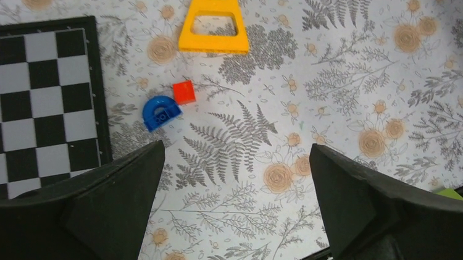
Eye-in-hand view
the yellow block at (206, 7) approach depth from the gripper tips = 0.267 m
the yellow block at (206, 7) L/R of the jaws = Left
